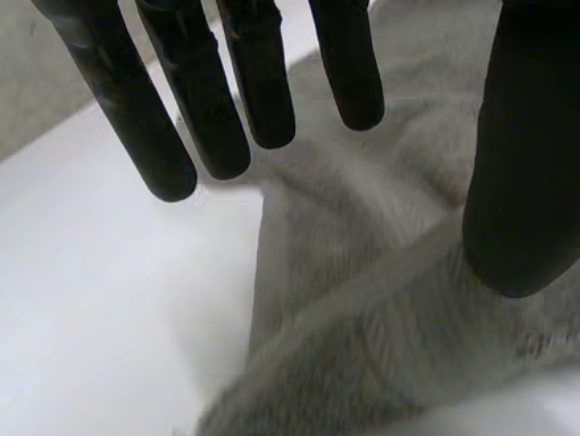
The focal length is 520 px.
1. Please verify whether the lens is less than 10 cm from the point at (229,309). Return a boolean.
False
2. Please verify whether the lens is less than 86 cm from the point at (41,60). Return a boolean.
True
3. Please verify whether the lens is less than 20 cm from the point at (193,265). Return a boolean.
False
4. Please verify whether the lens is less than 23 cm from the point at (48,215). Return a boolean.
False
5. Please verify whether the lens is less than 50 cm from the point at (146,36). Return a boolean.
False
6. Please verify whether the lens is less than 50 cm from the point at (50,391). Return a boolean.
True
